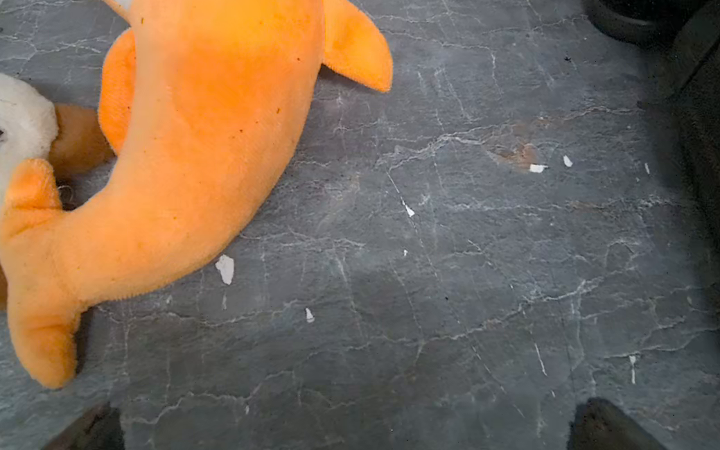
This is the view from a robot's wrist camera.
Check which of the surface at (7, 206) and the surface at (561, 310) is farther from the camera. -> The surface at (561, 310)
Which is nearer in depth, the surface at (73, 80) or the surface at (125, 340)? -> The surface at (125, 340)
Pick the farther one: the surface at (536, 442) or the surface at (621, 215). -> The surface at (621, 215)
How much distance lies between the surface at (7, 206) and the surface at (73, 80), point to point? -> ~8cm
If I'm looking through this camera, how far away is the surface at (315, 8)? -> ~16cm
